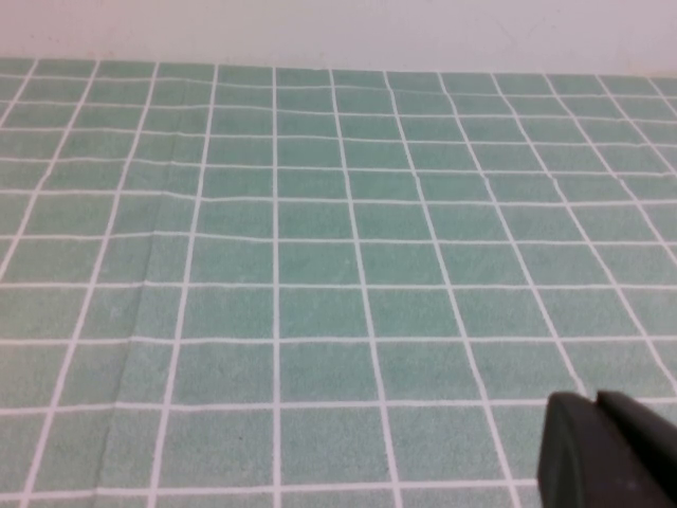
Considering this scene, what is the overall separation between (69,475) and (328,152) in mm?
276

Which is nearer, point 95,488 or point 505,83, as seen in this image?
point 95,488

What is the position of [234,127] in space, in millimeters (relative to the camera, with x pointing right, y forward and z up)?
(-70, 469, 98)

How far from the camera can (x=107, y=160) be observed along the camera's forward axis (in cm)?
42.3

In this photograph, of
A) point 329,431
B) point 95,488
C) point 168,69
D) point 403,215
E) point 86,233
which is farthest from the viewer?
point 168,69

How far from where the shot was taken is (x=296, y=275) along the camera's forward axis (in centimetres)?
35.2

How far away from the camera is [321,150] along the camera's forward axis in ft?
1.491

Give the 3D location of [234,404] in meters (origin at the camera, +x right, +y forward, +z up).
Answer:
(-0.042, 0.284, -0.064)

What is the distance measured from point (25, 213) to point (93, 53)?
8.51 inches

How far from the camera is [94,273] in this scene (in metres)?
0.340

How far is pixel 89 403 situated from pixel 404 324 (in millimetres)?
154

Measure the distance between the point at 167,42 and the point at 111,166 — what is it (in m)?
0.168

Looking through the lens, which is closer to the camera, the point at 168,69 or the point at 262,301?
the point at 262,301

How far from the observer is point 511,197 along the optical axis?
428 millimetres

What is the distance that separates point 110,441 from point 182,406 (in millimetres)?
32

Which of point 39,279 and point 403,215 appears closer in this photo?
point 39,279

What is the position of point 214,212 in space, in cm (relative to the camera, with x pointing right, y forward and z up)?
(-7.1, 38.9, 3.0)

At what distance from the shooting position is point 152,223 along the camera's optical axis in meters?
0.375

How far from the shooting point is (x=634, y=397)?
0.305 metres

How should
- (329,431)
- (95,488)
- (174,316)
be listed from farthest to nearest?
1. (174,316)
2. (329,431)
3. (95,488)

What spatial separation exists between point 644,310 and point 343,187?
192 mm

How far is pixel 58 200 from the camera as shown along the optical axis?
1.264 feet

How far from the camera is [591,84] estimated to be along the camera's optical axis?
57.1cm
